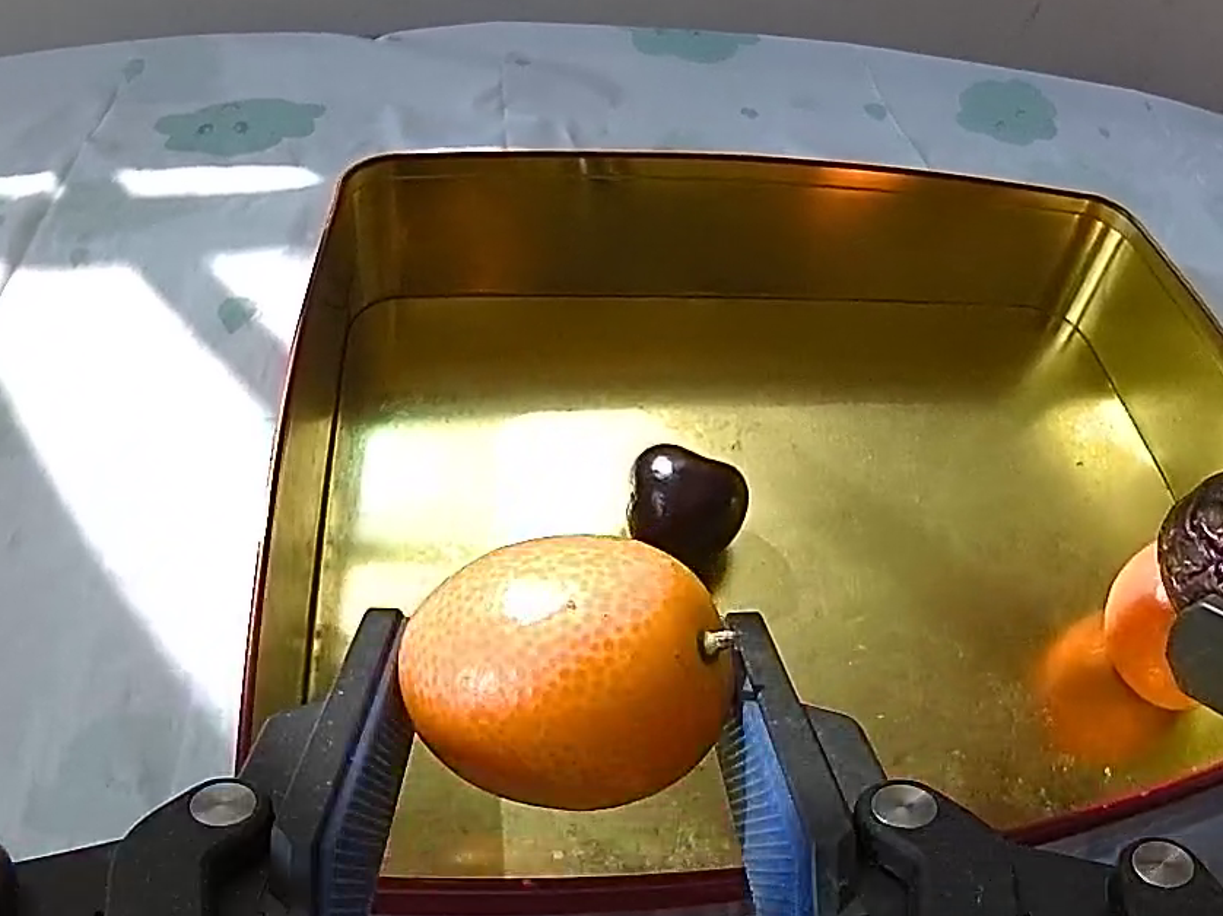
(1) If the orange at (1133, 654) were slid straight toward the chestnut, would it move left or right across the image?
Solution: left
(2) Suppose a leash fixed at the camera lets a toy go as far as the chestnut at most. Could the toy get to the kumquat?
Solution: yes
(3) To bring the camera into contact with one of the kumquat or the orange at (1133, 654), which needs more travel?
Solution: the orange
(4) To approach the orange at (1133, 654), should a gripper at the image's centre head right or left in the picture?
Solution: right
